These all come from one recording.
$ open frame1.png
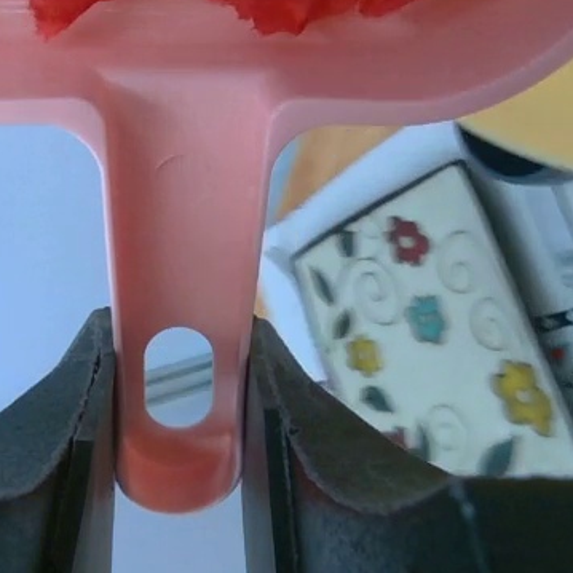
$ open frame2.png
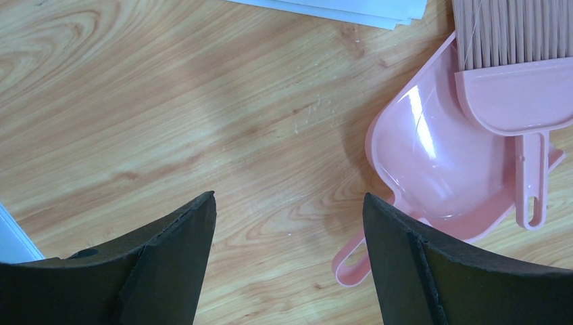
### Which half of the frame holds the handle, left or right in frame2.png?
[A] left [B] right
B

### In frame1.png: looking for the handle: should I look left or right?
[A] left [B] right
A

